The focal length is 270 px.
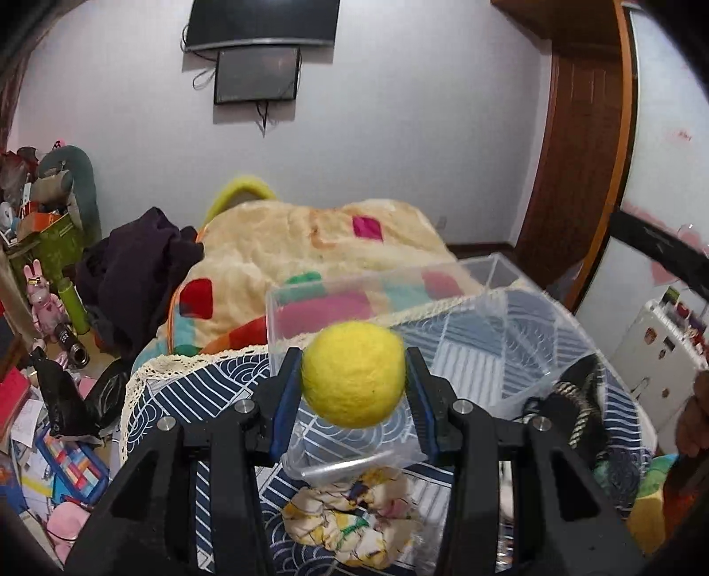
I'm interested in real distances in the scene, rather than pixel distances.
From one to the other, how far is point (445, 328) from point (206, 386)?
25.6 cm

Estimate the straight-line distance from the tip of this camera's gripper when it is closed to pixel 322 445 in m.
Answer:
0.11

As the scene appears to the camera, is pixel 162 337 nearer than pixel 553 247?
Yes

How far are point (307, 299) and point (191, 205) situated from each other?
131.9cm

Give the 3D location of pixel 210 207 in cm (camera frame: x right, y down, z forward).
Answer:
(-75.1, -41.3, 123.3)

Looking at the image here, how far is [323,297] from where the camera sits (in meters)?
0.24

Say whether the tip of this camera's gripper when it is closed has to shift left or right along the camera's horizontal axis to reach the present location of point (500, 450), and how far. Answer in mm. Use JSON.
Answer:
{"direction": "right", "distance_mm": 44}

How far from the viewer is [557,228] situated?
1.64m

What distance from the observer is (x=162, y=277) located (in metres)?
0.46

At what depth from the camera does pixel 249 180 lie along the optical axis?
1229 millimetres

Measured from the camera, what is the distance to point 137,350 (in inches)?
16.26

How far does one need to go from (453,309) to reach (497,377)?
0.10 meters

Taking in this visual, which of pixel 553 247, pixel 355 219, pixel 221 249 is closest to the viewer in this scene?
pixel 221 249

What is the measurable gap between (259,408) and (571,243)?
7.302 ft

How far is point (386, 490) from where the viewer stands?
13.4 cm

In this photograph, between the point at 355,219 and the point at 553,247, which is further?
the point at 553,247

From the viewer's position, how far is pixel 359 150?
1.34m

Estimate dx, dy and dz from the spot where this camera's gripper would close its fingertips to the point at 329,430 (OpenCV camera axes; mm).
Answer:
(-20, 79, 65)

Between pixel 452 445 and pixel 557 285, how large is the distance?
2.02m

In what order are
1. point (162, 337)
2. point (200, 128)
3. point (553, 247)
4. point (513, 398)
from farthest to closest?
point (553, 247) → point (200, 128) → point (162, 337) → point (513, 398)

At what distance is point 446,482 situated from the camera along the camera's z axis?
157mm

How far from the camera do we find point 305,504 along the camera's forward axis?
12.6 cm

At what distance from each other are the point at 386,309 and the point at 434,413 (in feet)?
0.66

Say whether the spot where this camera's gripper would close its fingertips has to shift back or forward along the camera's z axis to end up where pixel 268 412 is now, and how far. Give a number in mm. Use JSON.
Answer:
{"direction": "back", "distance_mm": 56}

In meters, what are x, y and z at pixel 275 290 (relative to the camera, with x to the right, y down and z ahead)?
(-0.066, 0.003, 0.221)

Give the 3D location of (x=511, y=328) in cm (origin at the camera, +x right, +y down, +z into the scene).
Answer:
(18.6, 4.9, 28.2)

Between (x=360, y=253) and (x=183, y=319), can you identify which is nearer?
(x=183, y=319)
